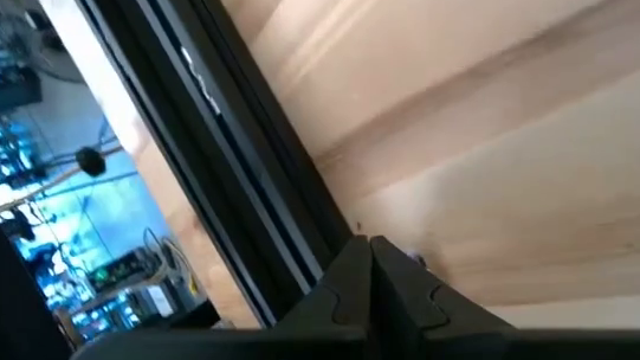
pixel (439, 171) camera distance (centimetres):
10.6
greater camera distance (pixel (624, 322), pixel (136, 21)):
pixel (136, 21)
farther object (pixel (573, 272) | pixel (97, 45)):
pixel (97, 45)
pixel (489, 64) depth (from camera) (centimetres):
8.6
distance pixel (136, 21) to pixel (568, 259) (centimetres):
18.4
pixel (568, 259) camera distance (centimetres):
9.0
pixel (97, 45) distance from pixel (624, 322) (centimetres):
24.4
